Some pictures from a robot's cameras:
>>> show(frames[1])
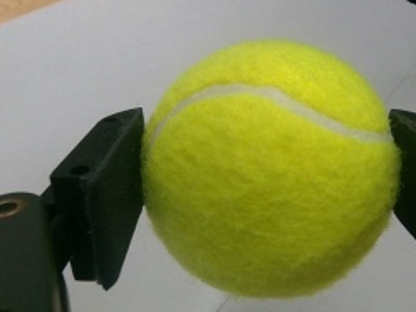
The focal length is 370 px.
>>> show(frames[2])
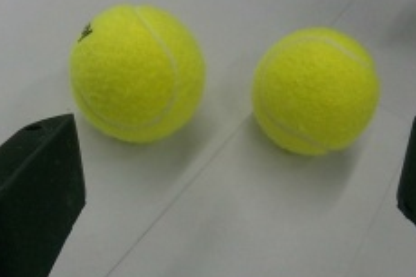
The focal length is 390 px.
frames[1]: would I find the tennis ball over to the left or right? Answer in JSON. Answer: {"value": "right"}
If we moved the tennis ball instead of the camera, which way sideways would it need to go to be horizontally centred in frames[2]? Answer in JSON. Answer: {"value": "right"}
